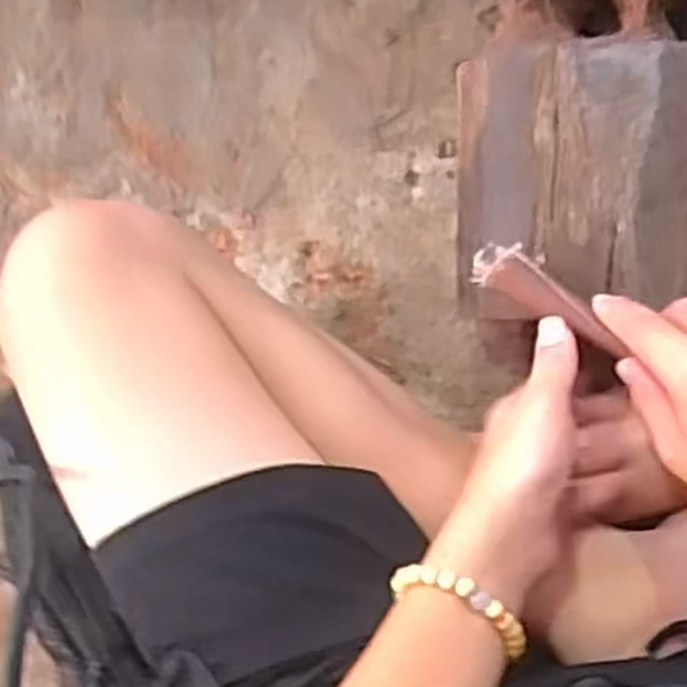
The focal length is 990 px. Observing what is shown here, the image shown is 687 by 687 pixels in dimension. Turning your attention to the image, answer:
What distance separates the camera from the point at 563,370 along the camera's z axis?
1.292 ft

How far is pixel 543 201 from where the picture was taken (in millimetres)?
442

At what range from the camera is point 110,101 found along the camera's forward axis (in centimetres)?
59.8

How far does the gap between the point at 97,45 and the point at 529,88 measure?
279 mm

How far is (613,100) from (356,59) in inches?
7.33

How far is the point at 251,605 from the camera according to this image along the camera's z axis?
0.371m

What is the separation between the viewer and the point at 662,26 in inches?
18.10

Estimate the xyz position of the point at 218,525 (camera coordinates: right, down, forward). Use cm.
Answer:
(-4.9, 7.1, 37.8)

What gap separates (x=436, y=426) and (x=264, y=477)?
3.76 inches

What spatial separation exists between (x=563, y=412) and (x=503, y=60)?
0.524 ft

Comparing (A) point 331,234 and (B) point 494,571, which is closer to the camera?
(B) point 494,571

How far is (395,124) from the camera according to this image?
22.44 inches

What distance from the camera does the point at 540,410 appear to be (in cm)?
37.2

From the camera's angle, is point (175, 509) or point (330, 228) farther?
point (330, 228)

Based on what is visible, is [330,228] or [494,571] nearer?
[494,571]

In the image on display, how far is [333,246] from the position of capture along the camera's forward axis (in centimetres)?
57.1

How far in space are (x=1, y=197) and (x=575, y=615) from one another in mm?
407

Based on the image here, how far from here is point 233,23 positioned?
0.590m

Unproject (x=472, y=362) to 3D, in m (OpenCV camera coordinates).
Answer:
(0.071, 0.012, 0.549)

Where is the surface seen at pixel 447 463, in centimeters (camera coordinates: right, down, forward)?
(4.6, 5.4, 43.8)

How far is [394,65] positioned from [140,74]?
0.480 feet
